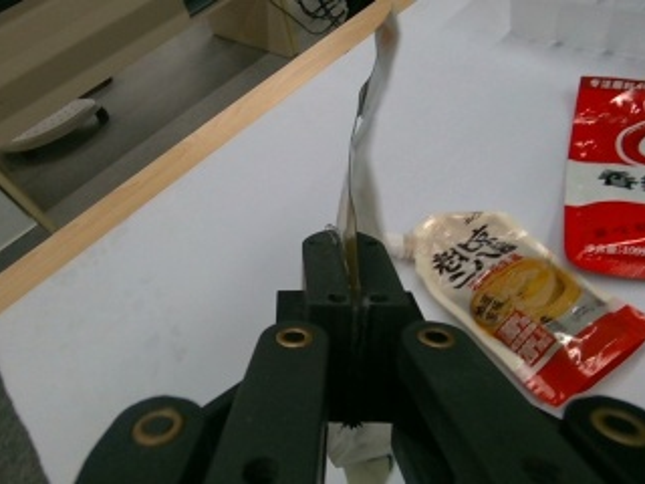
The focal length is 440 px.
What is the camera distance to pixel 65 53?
4.015 feet

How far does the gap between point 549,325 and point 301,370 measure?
0.26m

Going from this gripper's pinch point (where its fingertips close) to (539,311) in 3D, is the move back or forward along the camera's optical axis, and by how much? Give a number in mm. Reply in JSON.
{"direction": "forward", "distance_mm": 172}

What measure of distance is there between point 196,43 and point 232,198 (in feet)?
6.40

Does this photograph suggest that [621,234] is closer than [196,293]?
Yes

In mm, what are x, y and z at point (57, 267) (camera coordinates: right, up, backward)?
(-280, -27, -443)

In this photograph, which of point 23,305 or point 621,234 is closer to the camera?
point 621,234

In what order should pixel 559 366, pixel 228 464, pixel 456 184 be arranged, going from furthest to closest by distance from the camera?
pixel 456 184
pixel 559 366
pixel 228 464

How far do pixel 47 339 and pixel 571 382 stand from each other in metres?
0.40

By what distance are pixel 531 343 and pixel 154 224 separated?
1.147ft

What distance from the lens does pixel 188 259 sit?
0.40 m

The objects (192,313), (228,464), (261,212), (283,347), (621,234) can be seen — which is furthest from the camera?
(261,212)

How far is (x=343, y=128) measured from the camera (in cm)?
47.5

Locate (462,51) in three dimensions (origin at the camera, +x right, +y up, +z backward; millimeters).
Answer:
(163, 224, -523)

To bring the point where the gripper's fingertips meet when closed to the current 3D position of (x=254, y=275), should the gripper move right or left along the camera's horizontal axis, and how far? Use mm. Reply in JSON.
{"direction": "left", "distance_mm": 61}

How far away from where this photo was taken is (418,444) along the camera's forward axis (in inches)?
2.82

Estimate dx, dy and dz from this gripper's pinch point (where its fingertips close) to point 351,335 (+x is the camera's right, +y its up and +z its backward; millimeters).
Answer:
(3, -10, 33)

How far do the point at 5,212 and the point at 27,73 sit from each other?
419 mm

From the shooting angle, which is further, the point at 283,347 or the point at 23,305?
the point at 23,305

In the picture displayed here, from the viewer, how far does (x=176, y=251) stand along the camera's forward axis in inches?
16.10

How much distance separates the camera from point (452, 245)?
1.150 feet

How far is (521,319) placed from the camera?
0.938 ft

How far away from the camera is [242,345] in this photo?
1.091ft

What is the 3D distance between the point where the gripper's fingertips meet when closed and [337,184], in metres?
0.32

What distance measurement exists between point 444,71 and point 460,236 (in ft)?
0.80

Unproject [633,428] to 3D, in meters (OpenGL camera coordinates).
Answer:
(0.039, -0.024, -0.058)

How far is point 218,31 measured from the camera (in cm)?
203.8
